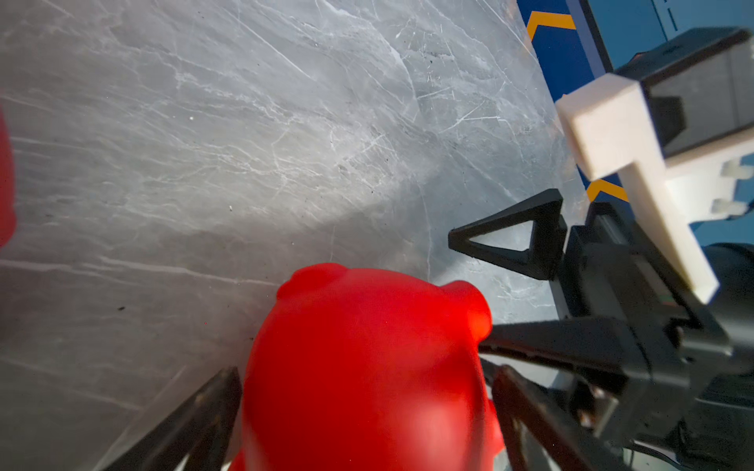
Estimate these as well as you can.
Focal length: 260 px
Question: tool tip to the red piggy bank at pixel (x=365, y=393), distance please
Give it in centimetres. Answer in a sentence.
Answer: The Euclidean distance from the gripper fingertips to the red piggy bank at pixel (x=365, y=393) is 1.5 centimetres.

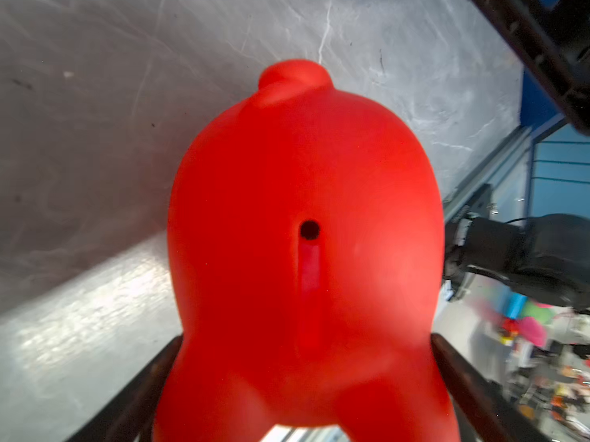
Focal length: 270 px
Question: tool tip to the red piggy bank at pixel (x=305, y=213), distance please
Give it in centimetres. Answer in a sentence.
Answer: The Euclidean distance from the gripper fingertips to the red piggy bank at pixel (x=305, y=213) is 5.5 centimetres.

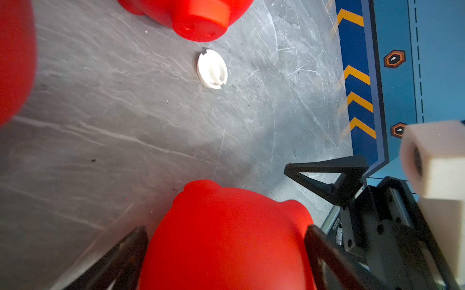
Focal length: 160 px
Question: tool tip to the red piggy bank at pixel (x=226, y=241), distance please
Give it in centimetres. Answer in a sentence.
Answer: The Euclidean distance from the gripper fingertips to the red piggy bank at pixel (x=226, y=241) is 2.0 centimetres.

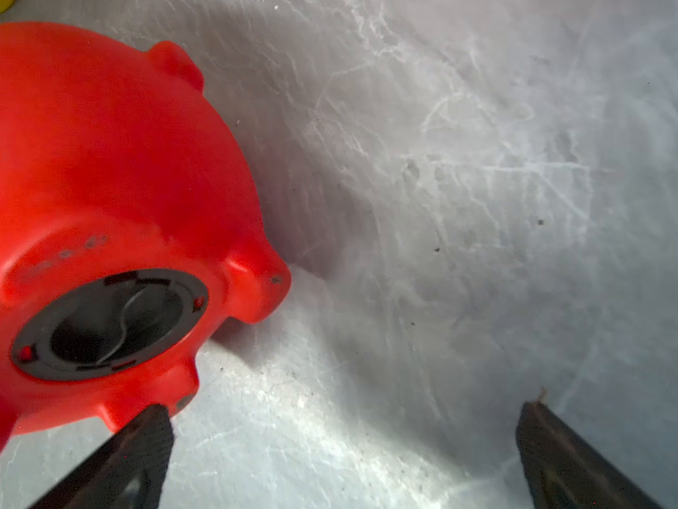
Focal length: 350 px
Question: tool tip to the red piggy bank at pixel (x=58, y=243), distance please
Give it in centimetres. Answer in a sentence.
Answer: The Euclidean distance from the gripper fingertips to the red piggy bank at pixel (x=58, y=243) is 7.8 centimetres.

